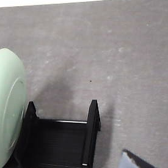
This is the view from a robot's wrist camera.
Is the camera more than 1300 millimeters away from the point at 2,2?
No
For the log: distance between the green plate seen at 1,104 and the point at 36,116? Tell me briefly.
Best guess: 195 millimeters.
What's the z-distance of the green plate seen at 1,104 from the camera? Tell me briefly.
351 millimeters or so.
